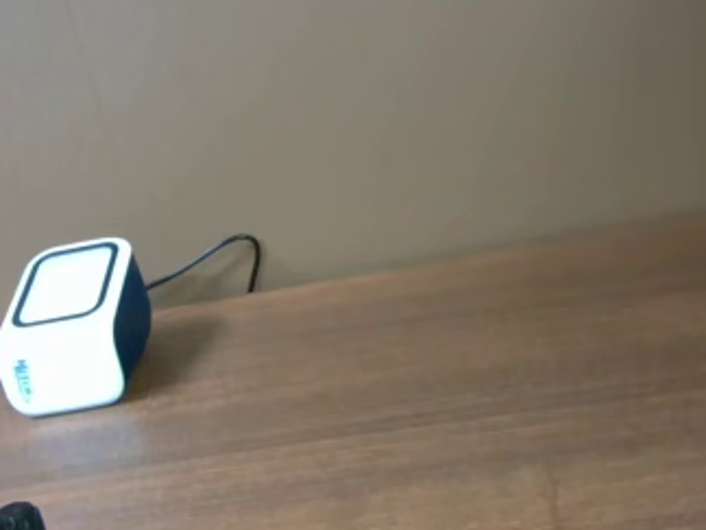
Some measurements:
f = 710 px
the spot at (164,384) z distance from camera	531 millimetres
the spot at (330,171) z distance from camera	611 millimetres
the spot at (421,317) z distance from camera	544 millimetres
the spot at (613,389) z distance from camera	411 millimetres
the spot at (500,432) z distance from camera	398 millimetres
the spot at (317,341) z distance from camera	541 millimetres
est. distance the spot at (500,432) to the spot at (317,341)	185 millimetres
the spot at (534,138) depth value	593 millimetres
